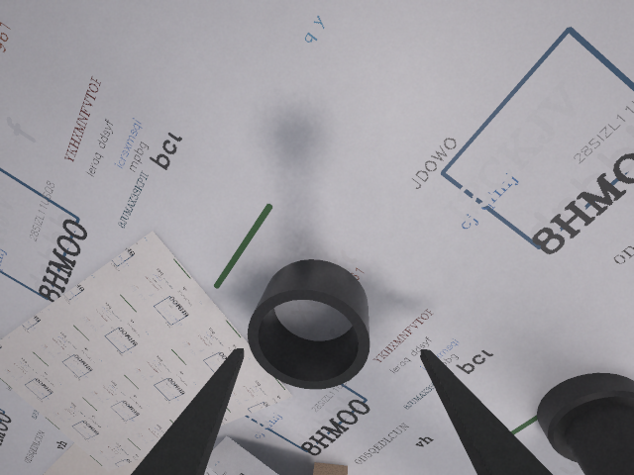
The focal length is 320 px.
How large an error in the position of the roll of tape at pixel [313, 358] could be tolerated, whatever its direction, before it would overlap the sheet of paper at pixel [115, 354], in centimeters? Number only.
3.3
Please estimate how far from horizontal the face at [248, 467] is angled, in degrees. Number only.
90
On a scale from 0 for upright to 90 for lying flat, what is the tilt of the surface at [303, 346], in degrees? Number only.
0
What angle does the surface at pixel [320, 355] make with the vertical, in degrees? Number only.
0
